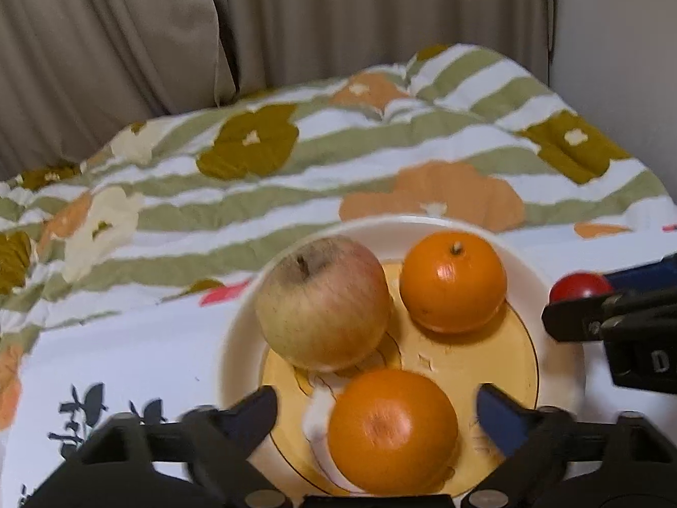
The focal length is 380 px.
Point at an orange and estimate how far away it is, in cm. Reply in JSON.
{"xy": [392, 435], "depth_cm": 14.8}
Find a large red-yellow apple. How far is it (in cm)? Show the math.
Position in the image: (324, 302)
Endpoints: (261, 327), (386, 285)
Apparent span = √((386 − 261)² + (327 − 285)²) = 132 px
Actual span ≈ 6.7 cm
Distance from the camera = focal length × actual span ÷ apparent span = 380 × 6.7 ÷ 132 = 19.3 cm
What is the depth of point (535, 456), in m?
0.076
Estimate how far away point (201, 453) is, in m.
0.077
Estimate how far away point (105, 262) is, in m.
0.609
